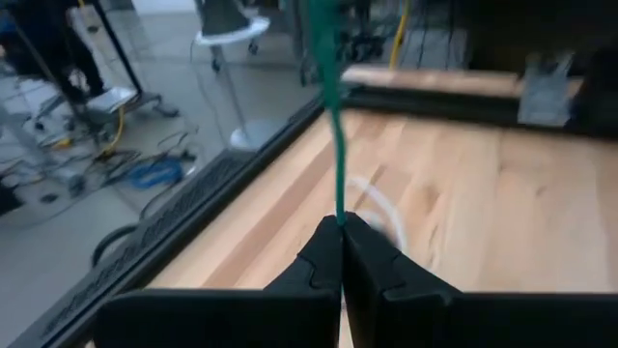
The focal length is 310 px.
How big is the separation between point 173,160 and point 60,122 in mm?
1551

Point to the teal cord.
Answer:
(337, 197)

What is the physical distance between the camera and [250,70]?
3.066 meters

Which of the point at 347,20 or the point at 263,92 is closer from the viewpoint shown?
the point at 347,20

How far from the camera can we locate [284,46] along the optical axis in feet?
11.558

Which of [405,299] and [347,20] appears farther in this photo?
[347,20]

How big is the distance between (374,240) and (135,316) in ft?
0.199

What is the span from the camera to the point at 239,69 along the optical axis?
3.136 metres

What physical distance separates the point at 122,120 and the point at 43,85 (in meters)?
1.109

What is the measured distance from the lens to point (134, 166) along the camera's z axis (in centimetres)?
195.0

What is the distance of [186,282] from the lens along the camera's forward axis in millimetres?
298

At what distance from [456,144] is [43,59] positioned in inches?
106.84

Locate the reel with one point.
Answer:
[340, 174]

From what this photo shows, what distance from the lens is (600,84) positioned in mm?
345

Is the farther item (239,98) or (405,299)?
(239,98)

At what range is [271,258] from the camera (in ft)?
1.005

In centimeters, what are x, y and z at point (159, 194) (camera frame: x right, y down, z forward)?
(-82.1, 9.6, 168.7)

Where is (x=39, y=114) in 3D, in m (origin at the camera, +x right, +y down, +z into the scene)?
(-2.286, -0.524, 2.595)

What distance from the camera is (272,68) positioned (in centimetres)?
302.4
